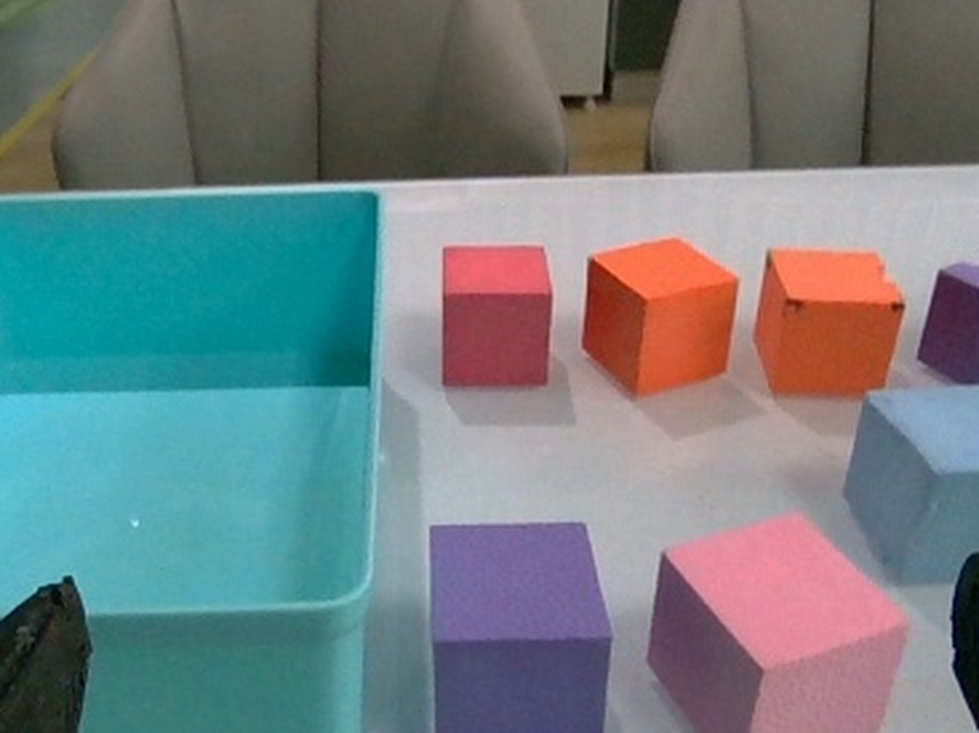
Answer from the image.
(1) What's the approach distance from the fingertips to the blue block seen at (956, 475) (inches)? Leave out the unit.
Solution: 10.2
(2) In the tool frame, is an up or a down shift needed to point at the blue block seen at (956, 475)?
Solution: down
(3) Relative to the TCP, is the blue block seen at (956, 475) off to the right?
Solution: yes
